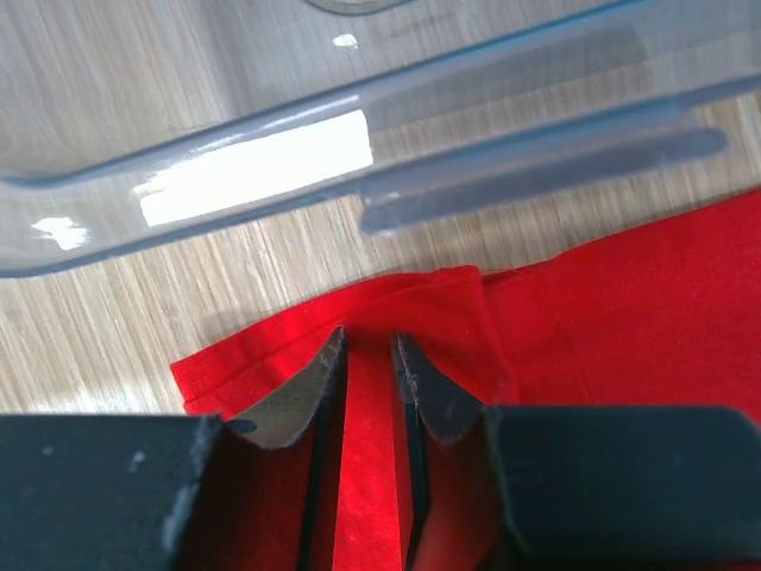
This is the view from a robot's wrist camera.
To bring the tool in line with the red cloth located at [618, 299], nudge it right.
